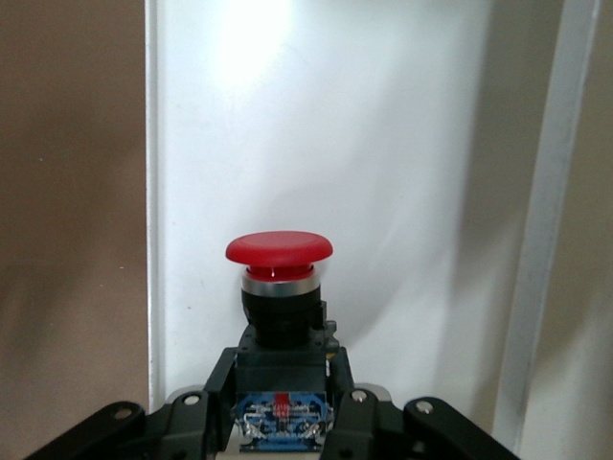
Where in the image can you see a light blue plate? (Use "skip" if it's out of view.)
skip

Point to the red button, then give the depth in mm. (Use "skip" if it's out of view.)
(x=279, y=251), 131 mm

